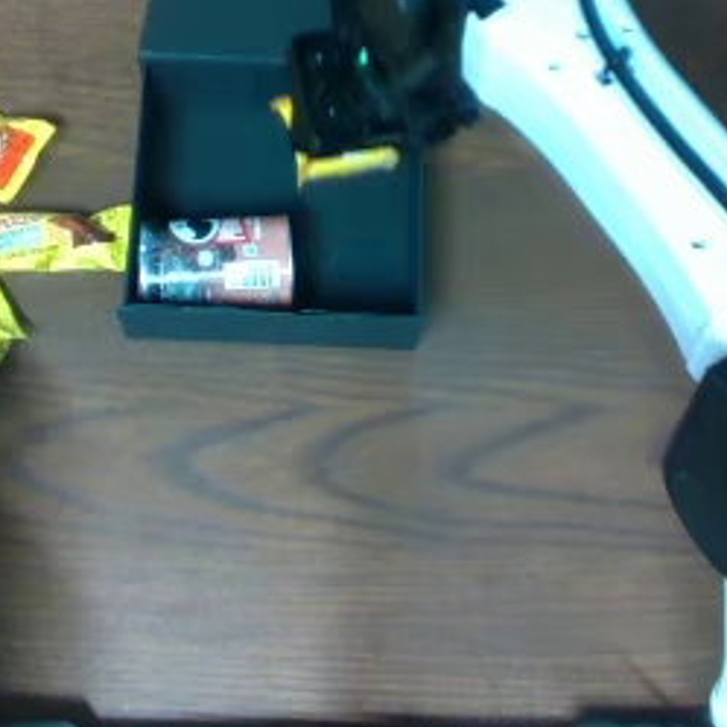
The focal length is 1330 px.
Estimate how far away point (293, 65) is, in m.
0.721
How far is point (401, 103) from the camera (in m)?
0.692
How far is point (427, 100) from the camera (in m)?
0.688
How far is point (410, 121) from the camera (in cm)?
72.0
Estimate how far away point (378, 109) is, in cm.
70.6
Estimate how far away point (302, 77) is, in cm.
71.7
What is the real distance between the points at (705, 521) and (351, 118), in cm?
29.3
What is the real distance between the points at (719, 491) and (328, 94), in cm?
31.4
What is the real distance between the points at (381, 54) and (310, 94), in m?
0.062
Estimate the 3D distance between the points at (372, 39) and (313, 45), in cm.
5.8
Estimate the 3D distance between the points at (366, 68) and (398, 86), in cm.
2.2
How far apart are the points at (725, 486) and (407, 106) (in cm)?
27.8
